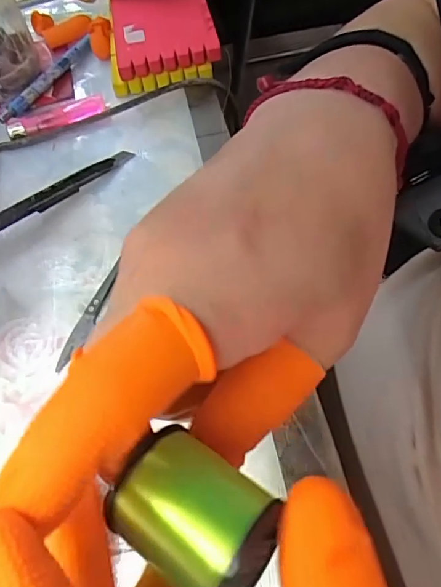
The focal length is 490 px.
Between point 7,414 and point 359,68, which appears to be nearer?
point 359,68

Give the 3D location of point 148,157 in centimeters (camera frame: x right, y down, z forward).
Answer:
(-5.2, -9.8, 34.6)

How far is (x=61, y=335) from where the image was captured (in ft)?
0.919

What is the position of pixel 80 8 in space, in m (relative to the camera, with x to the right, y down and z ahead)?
(-0.132, -0.269, 0.434)

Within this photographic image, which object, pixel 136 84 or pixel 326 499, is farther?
pixel 136 84

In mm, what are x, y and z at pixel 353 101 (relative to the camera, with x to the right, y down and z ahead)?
(41, -60, 152)

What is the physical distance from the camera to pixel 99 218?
321 mm

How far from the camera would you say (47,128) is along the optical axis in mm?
365

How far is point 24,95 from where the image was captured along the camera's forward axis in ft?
1.229

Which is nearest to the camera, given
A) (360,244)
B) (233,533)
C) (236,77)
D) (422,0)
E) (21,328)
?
(233,533)

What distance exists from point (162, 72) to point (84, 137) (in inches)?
3.24

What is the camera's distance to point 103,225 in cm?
31.8

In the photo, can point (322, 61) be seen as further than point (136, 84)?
No

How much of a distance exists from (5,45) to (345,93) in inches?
12.19

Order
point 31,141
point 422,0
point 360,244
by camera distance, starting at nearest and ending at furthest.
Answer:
1. point 360,244
2. point 422,0
3. point 31,141

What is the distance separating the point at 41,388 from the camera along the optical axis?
26.7cm

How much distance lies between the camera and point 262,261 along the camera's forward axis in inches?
4.37

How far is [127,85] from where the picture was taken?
0.376 metres

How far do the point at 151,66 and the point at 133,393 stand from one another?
33.9 centimetres

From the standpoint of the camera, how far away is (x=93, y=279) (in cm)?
29.8
